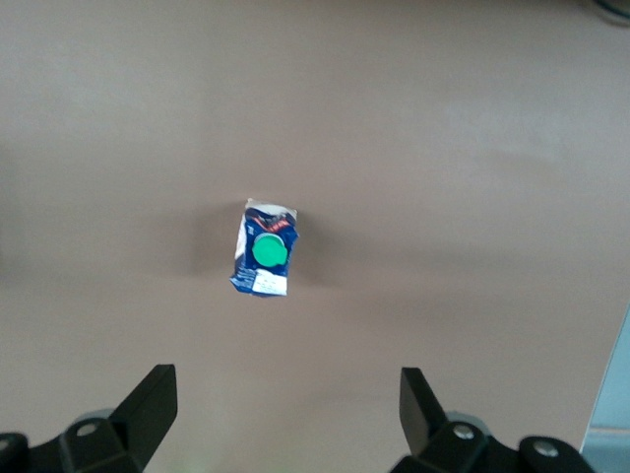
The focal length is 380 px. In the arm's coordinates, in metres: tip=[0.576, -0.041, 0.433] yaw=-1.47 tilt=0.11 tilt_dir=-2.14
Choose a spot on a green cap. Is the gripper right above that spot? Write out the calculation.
Green cap: pixel (270, 251)
Where the gripper would land: (285, 255)
Gap right in the picture ~ -0.016 m
Gap up in the picture ~ 0.004 m
Picture right, in the arm's axes = (cos(yaw), sin(yaw)) = (cos(-1.47), sin(-1.47)) = (0.101, -0.995)
Picture up, in the arm's axes = (-sin(yaw), cos(yaw)) = (0.995, 0.101)
Move = gap right * picture right + gap up * picture up = -0.016 * (0.101, -0.995) + 0.004 * (0.995, 0.101) = (0.002, 0.016) m
Goal = tip + move = (0.576, -0.041) + (0.002, 0.016) = (0.578, -0.025) m
Length of the move = sqrt(0.002**2 + 0.016**2) = 0.016 m
Lined up (within 0.02 m)? 0.016 < 0.02, so yes
